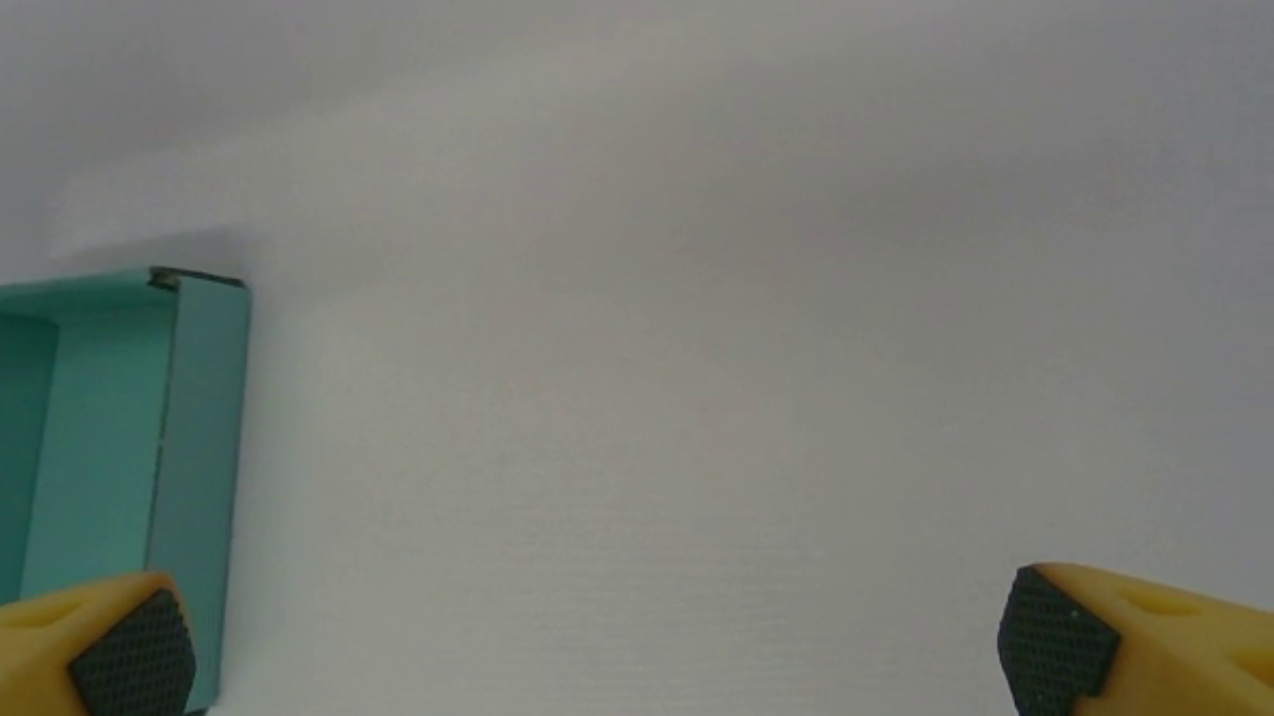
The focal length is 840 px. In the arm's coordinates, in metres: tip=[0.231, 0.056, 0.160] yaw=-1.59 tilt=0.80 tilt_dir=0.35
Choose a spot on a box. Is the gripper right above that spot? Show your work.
Box: pixel (84, 466)
Going straight down, the gripper lands at: (787, 560)
Offset right in the picture: about -0.260 m
Offset up in the picture: about 0.033 m
Picture right, in the arm's axes = (cos(yaw), sin(yaw)) = (cos(-1.59), sin(-1.59)) = (-0.019, -1.000)
Picture up, in the arm's axes = (-sin(yaw), cos(yaw)) = (1.000, -0.019)
Move = offset right * picture right + offset up * picture up = -0.260 * (-0.019, -1.000) + 0.033 * (1.000, -0.019) = (0.038, 0.259) m
New position = tip + move = (0.231, 0.056) + (0.038, 0.259) = (0.269, 0.315) m
Length of the move = sqrt(0.038^2 + 0.259^2) = 0.262 m
Lined up (within 0.02 m)? 0.262 >= 0.02, so no
